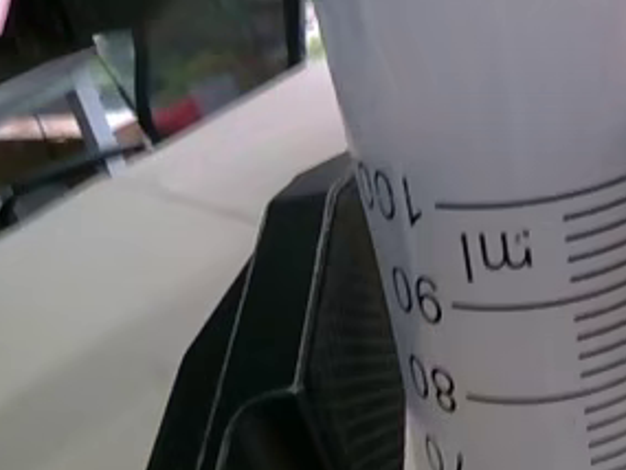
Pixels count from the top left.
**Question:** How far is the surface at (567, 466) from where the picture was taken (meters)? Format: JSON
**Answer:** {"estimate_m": 0.088}

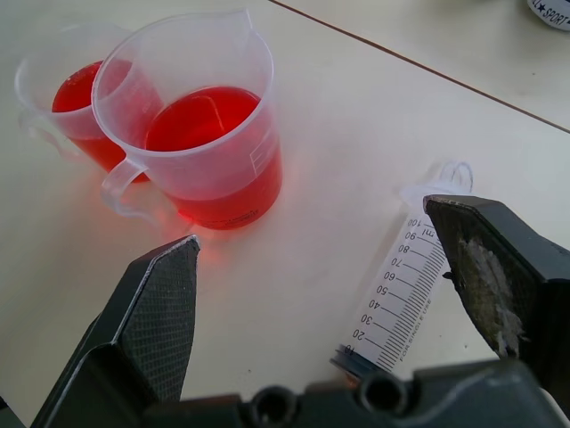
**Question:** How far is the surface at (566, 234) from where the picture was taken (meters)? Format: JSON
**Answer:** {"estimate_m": 0.232}

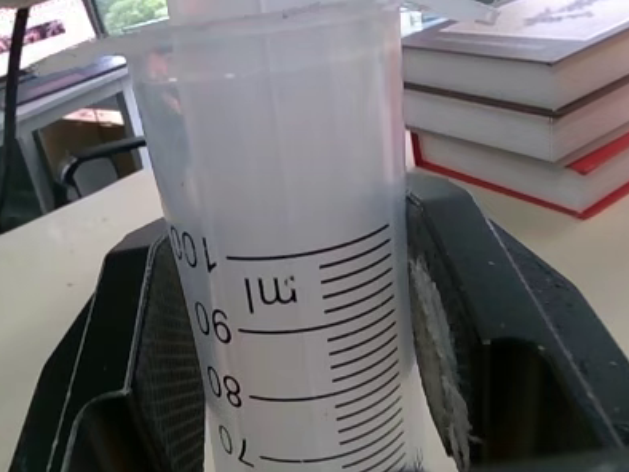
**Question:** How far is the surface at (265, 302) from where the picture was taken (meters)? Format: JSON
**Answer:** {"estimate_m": 0.081}

